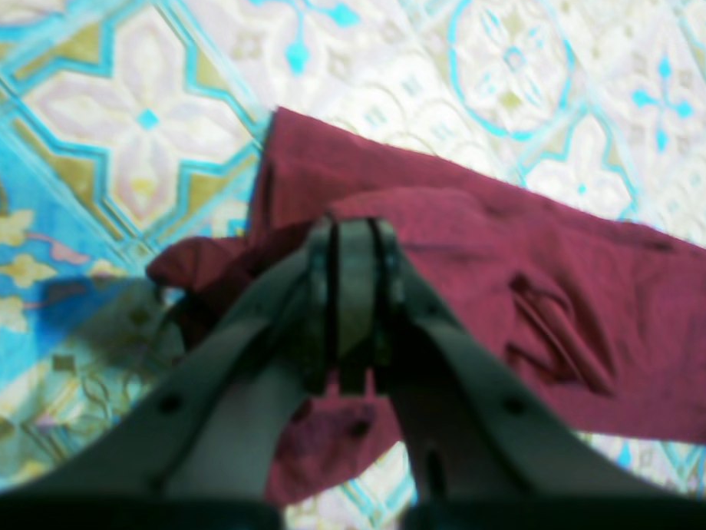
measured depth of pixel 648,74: 276 millimetres
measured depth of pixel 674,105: 285 millimetres
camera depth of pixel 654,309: 249 millimetres
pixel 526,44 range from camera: 241 millimetres
